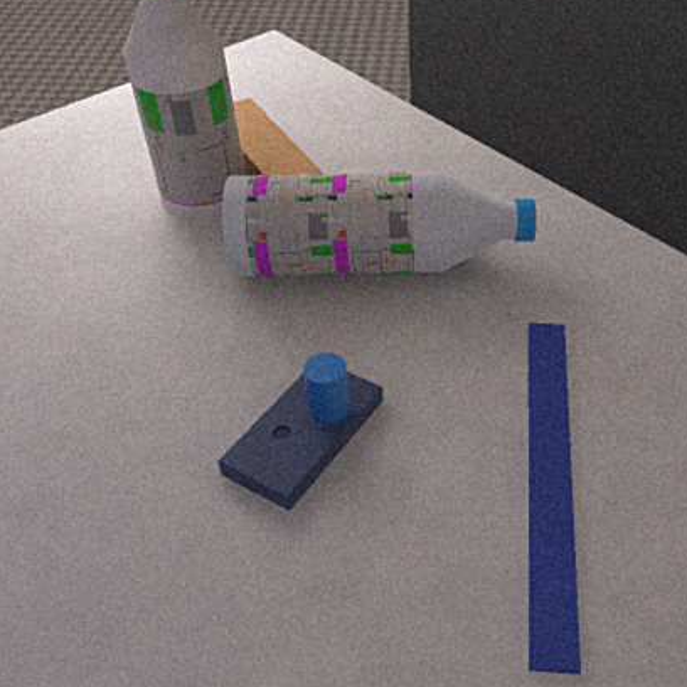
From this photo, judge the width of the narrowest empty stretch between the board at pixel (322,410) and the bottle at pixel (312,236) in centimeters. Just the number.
7.8
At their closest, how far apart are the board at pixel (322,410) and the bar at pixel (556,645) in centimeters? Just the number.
9.0
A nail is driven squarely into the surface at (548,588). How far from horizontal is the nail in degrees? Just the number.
90
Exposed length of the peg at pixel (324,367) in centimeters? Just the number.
3.4
